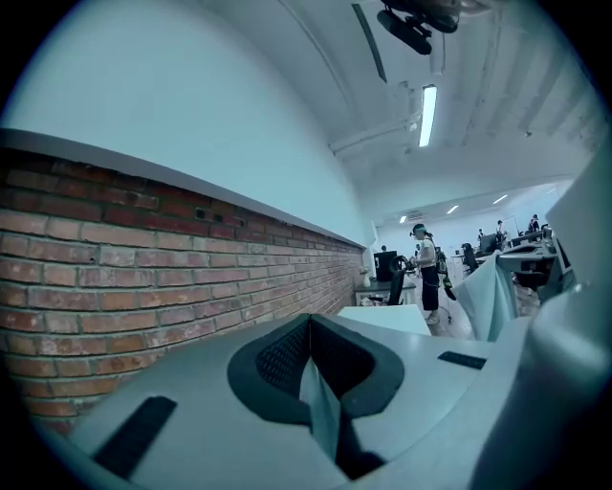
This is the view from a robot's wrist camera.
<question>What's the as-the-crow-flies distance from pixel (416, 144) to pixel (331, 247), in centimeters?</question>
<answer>Around 240.1 centimeters, point to point.</answer>
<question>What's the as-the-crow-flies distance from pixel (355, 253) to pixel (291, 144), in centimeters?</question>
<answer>Around 208.9 centimeters, point to point.</answer>
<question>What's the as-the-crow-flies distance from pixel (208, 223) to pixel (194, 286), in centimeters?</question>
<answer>Around 23.5 centimeters, point to point.</answer>
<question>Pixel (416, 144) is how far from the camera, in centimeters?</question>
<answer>Roughly 180.8 centimeters.</answer>
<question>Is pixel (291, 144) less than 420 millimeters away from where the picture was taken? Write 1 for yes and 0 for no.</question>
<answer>0</answer>
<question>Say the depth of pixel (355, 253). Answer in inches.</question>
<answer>That's 98.7 inches.</answer>
